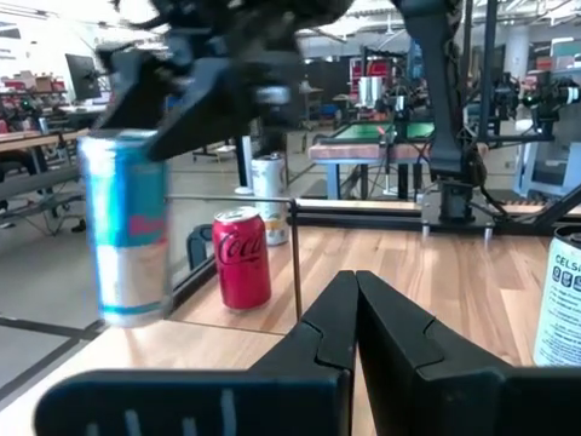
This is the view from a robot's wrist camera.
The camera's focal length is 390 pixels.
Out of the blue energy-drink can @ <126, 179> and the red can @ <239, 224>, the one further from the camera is the red can.
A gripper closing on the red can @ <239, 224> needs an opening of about 62 mm.
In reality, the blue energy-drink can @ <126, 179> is 49 mm wide.
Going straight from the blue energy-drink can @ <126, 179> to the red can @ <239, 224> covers 231 mm.
